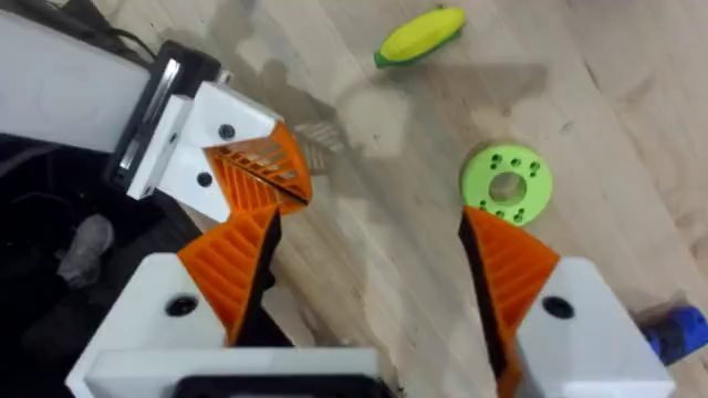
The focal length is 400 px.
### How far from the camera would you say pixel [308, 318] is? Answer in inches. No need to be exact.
20in

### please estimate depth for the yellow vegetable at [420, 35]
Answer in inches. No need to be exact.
14in

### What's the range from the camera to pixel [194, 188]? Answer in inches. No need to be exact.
11in

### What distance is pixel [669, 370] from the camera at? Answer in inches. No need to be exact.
19in

